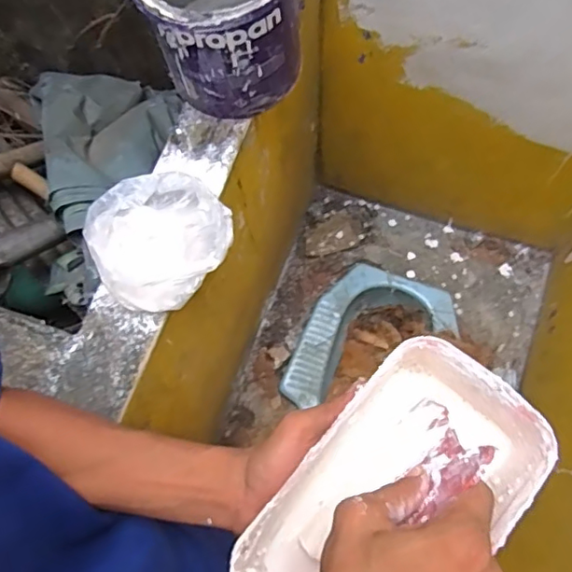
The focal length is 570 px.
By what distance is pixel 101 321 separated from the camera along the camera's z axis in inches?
26.51

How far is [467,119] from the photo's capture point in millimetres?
1051

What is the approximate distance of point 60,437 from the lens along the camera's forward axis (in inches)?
15.82

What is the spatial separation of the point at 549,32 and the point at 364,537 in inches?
31.40

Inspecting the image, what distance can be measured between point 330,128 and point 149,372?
75.3 centimetres

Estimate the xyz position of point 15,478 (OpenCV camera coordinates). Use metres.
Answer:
(-0.161, 0.114, 0.339)

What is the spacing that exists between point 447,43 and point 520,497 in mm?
765

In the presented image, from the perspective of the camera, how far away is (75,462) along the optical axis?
395 millimetres

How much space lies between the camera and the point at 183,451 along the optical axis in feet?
1.338

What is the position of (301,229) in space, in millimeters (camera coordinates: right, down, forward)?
(39, -144, 1429)

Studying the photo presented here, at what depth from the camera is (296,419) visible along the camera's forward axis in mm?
384

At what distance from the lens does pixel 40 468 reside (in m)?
0.360

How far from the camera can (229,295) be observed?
3.005 ft

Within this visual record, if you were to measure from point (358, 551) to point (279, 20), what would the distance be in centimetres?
53.9

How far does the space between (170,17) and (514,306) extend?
3.573ft

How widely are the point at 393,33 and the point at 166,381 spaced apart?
642 mm

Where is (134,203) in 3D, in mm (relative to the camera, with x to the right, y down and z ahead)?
(-177, -96, 661)

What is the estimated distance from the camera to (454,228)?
1.432 meters
